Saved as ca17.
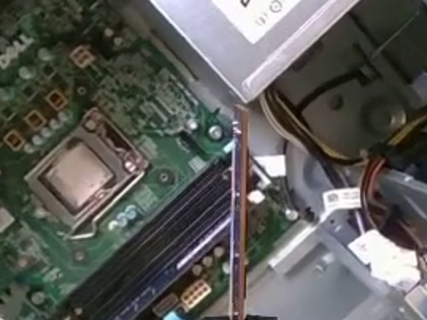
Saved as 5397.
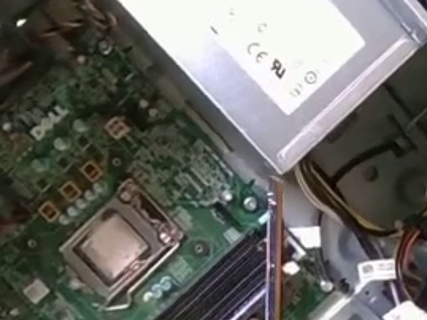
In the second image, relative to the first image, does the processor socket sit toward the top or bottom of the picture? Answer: bottom
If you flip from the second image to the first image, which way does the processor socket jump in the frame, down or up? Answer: up
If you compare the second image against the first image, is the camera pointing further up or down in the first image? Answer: down
